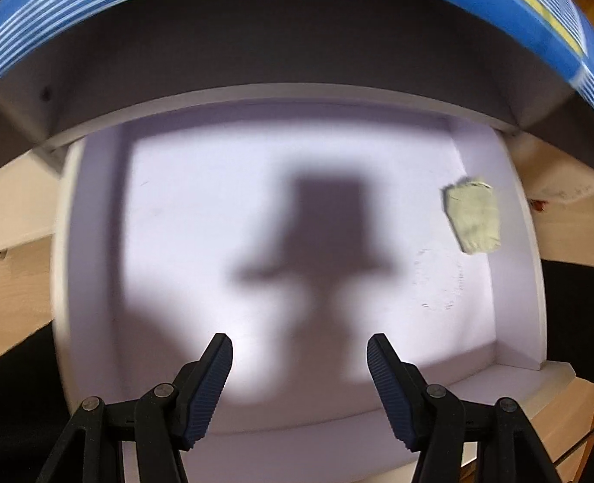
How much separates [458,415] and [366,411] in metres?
0.186

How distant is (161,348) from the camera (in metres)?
0.195

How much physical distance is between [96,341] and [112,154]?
174 mm

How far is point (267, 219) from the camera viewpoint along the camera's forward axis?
232mm

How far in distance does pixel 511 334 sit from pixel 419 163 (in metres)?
0.222

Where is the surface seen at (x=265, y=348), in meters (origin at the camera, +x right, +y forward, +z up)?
(-0.027, 0.207, -0.088)

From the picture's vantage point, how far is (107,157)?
0.198m

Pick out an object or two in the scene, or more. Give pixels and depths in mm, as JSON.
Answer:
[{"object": "white drawer", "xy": [89, 268], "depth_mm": 164}, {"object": "pale green folded cloth", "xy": [474, 218], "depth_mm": 227}]

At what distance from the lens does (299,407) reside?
0.198 metres

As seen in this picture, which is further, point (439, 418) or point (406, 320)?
point (406, 320)

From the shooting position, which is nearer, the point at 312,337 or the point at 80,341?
the point at 80,341

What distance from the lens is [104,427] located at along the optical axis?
0.048 meters

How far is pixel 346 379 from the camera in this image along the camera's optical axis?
0.684ft

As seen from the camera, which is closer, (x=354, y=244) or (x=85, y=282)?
(x=85, y=282)

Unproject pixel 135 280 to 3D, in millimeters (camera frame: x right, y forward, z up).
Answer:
(-145, 205, -32)

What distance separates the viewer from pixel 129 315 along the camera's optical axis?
0.197m

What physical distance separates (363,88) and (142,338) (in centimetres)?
26.5

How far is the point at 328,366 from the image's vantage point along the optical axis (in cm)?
21.0
